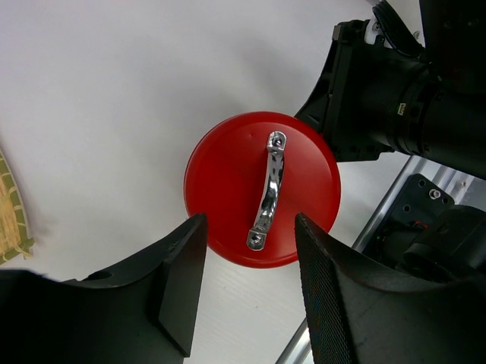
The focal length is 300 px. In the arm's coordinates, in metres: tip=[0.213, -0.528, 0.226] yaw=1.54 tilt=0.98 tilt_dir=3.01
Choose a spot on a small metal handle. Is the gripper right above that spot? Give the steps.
Small metal handle: pixel (269, 189)
Spot straight below the gripper: (240, 218)
Error right in the picture ≈ 0.016 m
Error up in the picture ≈ 0.019 m
Picture right, in the arm's axes = (cos(yaw), sin(yaw)) = (cos(1.54), sin(1.54)) = (0.031, 1.000)
Picture up, in the arm's axes = (-sin(yaw), cos(yaw)) = (-1.000, 0.031)
Move = error right · picture right + error up · picture up = 0.016 · (0.031, 1.000) + 0.019 · (-1.000, 0.031) = (-0.019, 0.017) m
Target = tip + move = (0.213, -0.528) + (-0.019, 0.017) = (0.194, -0.511) m
Distance to move = √((-0.019)² + 0.017²) = 0.025 m
Lined up (within 0.02 m)? 0.025 ≥ 0.02, so no
